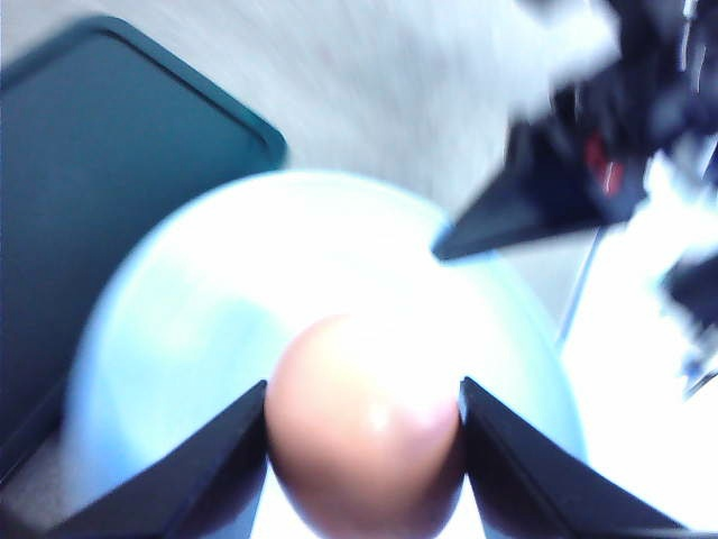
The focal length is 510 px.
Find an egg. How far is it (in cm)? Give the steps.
Position in the image: (362, 409)
Edge pixels: (268, 434), (459, 421)
Size in pixels = √((459 − 268)² + (434 − 421)²) = 191 px
Physical size ≈ 3.9 cm
Depth = focal length × physical size / size in pixels = 510 × 3.9 / 191 = 10.4 cm
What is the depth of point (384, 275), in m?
0.253
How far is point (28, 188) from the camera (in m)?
0.277
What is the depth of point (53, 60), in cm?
31.2
